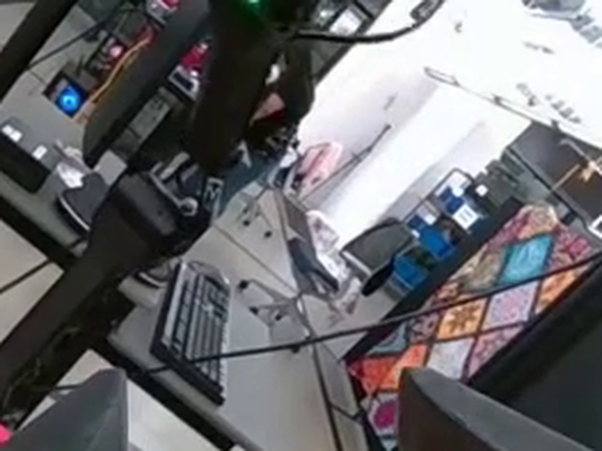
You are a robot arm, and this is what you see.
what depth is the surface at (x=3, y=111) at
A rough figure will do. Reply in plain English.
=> The depth is 1.3 meters.
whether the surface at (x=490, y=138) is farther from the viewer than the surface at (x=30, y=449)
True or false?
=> true
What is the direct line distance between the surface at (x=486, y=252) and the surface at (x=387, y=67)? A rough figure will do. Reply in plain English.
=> My estimate is 1.5 meters.
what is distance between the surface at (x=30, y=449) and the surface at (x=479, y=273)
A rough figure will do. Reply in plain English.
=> The distance is about 5.1 meters.
